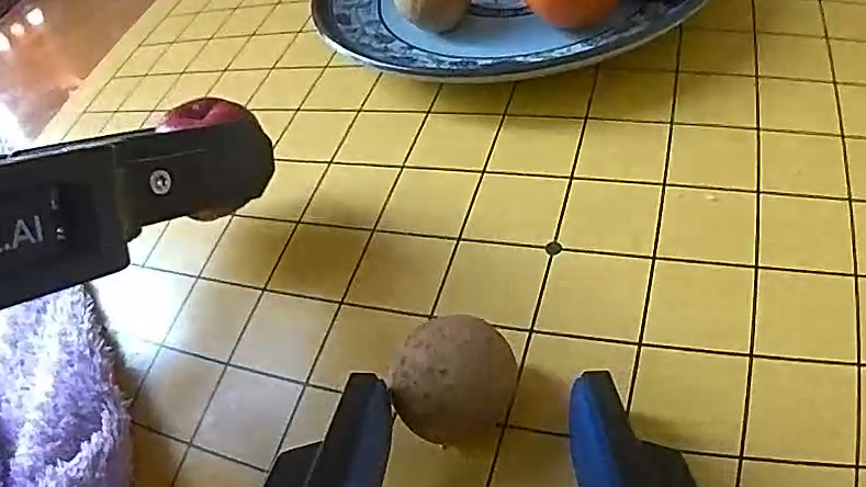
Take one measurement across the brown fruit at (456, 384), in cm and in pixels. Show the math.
Physical size ≈ 2.5 cm
Opposite edges: (430, 318), (479, 440)
Size in pixels = √((479 − 430)² + (440 − 318)²) = 131 px
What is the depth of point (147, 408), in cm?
14.9
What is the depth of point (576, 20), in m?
0.19
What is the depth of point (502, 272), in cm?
15.5
